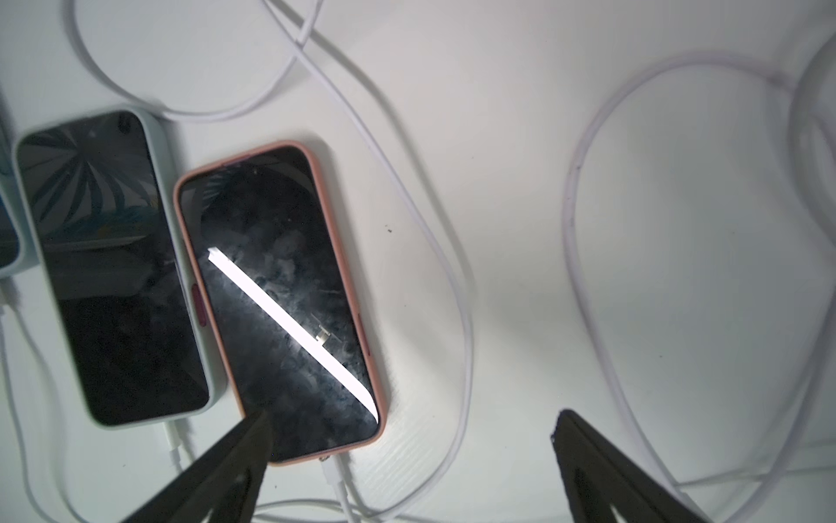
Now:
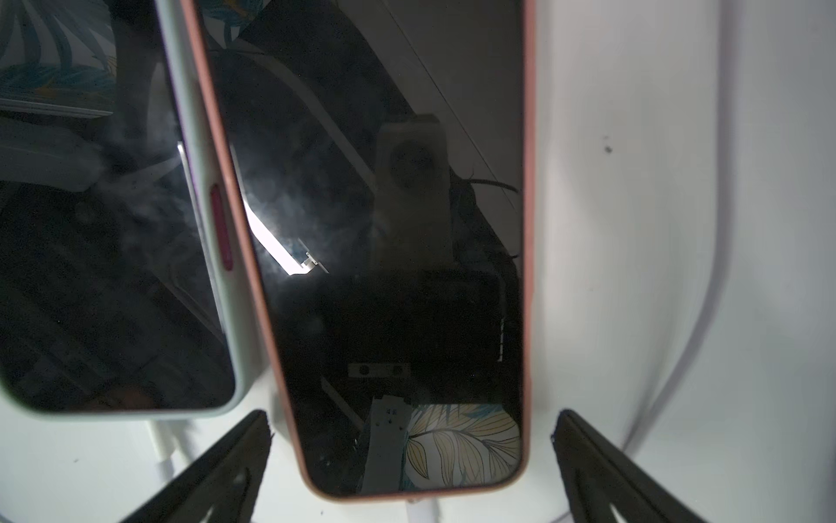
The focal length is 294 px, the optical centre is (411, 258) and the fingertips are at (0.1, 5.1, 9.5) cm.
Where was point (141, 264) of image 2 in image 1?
[160, 330]
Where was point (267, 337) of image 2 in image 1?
[225, 363]
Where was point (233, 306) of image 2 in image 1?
[205, 345]
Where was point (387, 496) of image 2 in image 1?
[306, 456]
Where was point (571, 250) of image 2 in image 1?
[386, 287]
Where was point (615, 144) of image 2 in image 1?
[392, 227]
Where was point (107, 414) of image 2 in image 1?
[142, 421]
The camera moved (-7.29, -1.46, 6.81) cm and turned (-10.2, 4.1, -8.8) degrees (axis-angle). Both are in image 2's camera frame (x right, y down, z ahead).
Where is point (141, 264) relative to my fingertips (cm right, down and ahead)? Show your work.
Same point in image 1: (160, 330)
Lens distortion: small, but non-square pixels can throw off triangulation
Depth ~ 7.6 cm
Right of the camera = (x - centre x) * depth / focal length = (141 - 411) * 7.6 / 294 = -7.0 cm
Down from the camera = (y - centre y) * depth / focal length = (264 - 258) * 7.6 / 294 = 0.2 cm
From the fingertips = (right, down, depth) - fingertips = (-7.0, 0.2, 7.6) - (0.1, 5.1, 9.5) = (-7.1, -4.9, -1.9) cm
Between the fingers? no
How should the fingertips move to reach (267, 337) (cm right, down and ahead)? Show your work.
Same point in image 1: (225, 363)
Lens distortion: small
Corrected for the turn = (225, 363) rotated by (10.2, -4.1, 8.8) degrees = (192, 280)
Parallax in x = 192 - 267 = -75 px
Pixels from centre = 192 - 411 = -219 px
Depth = (focal length * move right - pixels from centre * move ahead) / parallax = (294 * (-7.29) - (-219) * 6.81) / (-75) = (-2143.26 - (-1491.39)) / (-75) = -651.87 / (-75) = 8.7 cm
Right of the camera = (x - centre x) * depth / focal length = (267 - 411) * 8.7 / 294 = -4.3 cm
Down from the camera = (y - centre y) * depth / focal length = (337 - 258) * 8.7 / 294 = 2.3 cm
From the fingertips = (right, down, depth) - fingertips = (-4.3, 2.3, 8.7) - (0.1, 5.1, 9.5) = (-4.4, -2.8, -0.8) cm
Between the fingers? no
